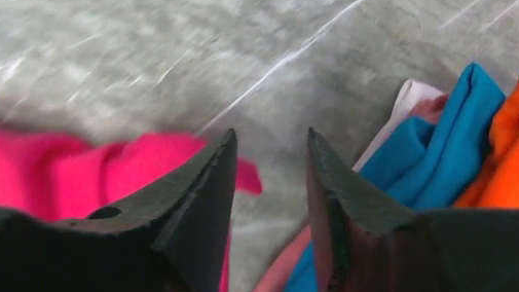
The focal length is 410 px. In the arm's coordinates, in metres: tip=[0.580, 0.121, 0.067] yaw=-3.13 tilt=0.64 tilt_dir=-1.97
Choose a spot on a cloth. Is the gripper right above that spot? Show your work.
Cloth: at (51, 176)
Spot straight below the gripper: (245, 99)
Gap right in the picture: about -0.082 m
Gap up in the picture: about -0.018 m
Picture right, in the arm's axes = (cos(yaw), sin(yaw)) = (cos(-3.13), sin(-3.13)) = (-1.000, -0.012)
Picture up, in the arm's axes = (-sin(yaw), cos(yaw)) = (0.012, -1.000)
Move = gap right * picture right + gap up * picture up = -0.082 * (-1.000, -0.012) + (-0.018) * (0.012, -1.000) = (0.082, 0.019) m
Goal = tip + move = (0.580, 0.121) + (0.082, 0.019) = (0.662, 0.140) m
Length of the move = sqrt(0.082^2 + 0.019^2) = 0.084 m
Lined up (within 0.02 m)? 0.084 >= 0.02, so no
